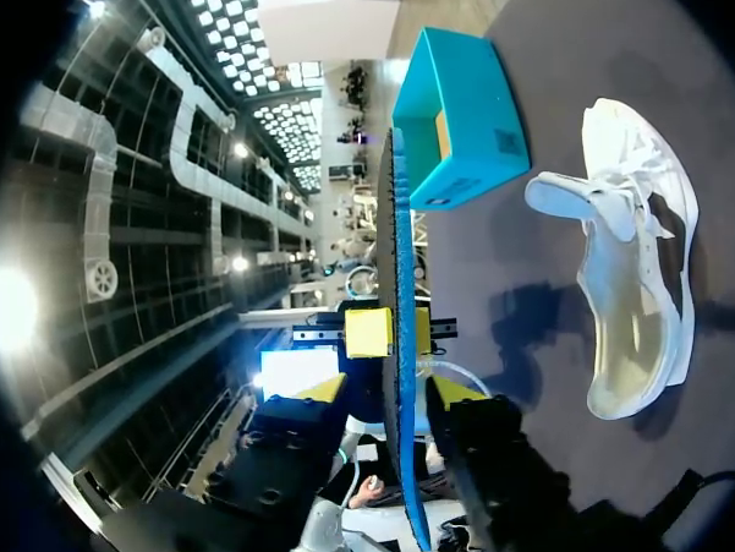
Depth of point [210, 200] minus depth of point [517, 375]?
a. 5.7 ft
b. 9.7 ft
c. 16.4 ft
c

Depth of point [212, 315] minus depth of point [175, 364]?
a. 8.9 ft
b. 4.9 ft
b

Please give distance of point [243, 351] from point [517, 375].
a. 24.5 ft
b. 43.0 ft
a

